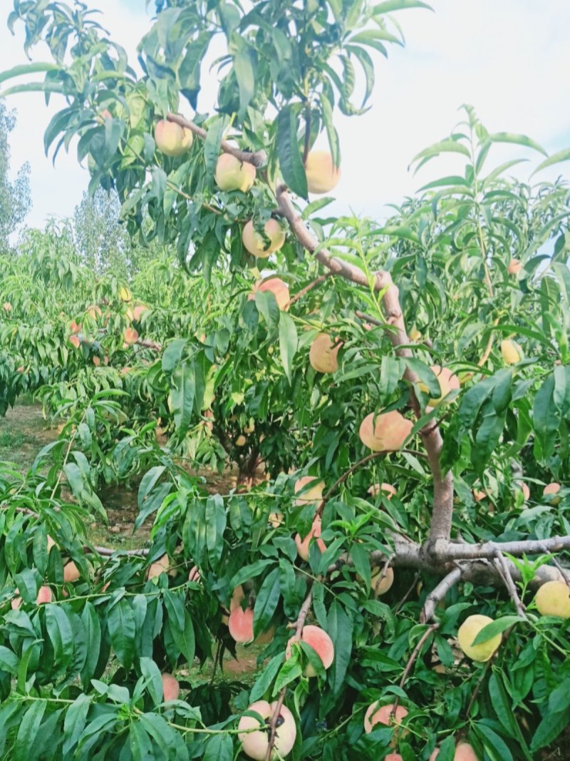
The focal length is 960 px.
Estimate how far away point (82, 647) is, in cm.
141.0
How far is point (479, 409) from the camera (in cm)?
127.4
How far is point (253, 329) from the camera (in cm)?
146.1
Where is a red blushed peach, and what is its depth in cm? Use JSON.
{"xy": [317, 645], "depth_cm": 137.9}
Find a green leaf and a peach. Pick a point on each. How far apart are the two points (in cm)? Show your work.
Green leaf: at (291, 151), depth ≈ 126.4 cm
Peach: at (385, 431), depth ≈ 150.0 cm
Gap in the image plane ≈ 41.0 cm
Depth gap = 150.0 − 126.4 = 23.6 cm
Straight-line distance = √(gap in the image plane² + depth gap²) = √(41.0² + 23.6²) = 47.3 cm
